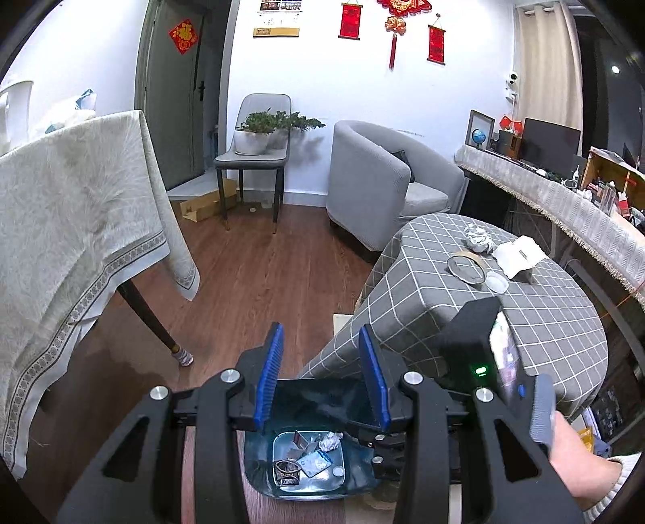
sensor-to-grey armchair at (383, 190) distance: 40 in
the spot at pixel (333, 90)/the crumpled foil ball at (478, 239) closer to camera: the crumpled foil ball at (478, 239)
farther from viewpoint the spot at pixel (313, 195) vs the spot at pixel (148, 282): the spot at pixel (313, 195)
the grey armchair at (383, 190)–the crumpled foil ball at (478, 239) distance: 28 in
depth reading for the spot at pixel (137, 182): 13 in
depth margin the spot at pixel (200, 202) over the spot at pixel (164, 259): 42 in
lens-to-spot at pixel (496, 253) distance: 14 in
